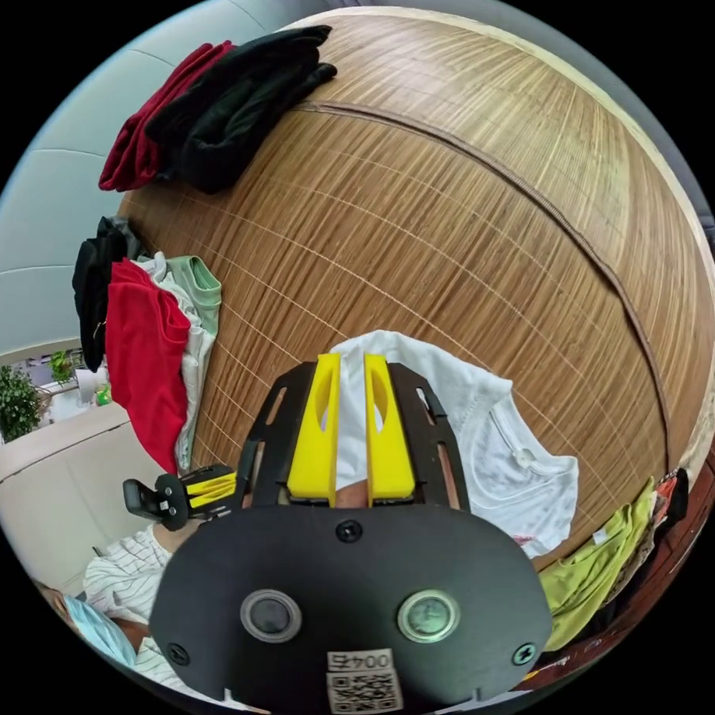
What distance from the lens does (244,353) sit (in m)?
0.27

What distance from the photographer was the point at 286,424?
0.08 m

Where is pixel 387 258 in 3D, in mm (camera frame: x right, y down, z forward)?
(31, -103, 212)

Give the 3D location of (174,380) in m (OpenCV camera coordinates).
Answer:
(-0.246, 0.028, 0.229)

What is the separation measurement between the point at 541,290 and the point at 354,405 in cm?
24.7

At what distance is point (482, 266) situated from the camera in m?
0.19

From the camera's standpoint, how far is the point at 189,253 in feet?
0.90

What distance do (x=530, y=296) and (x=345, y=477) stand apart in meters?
0.31

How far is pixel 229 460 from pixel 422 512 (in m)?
0.38

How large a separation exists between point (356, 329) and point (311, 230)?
0.13m

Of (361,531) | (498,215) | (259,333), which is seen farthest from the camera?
(259,333)

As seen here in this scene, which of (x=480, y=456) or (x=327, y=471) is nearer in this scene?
(x=327, y=471)

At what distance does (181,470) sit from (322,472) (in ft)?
1.60

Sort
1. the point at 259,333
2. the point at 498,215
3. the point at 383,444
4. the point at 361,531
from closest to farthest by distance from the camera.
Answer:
the point at 361,531 → the point at 383,444 → the point at 498,215 → the point at 259,333

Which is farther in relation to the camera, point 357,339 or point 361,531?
point 357,339

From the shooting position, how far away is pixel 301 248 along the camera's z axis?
23.1 cm

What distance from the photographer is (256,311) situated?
256 mm

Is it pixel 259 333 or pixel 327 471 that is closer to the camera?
pixel 327 471

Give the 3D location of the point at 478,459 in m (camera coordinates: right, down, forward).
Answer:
(0.145, 0.119, 0.217)

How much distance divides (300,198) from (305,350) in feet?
0.62

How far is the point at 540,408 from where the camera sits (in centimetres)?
19.6

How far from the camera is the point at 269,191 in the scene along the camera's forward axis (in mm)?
228

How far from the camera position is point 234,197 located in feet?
0.79
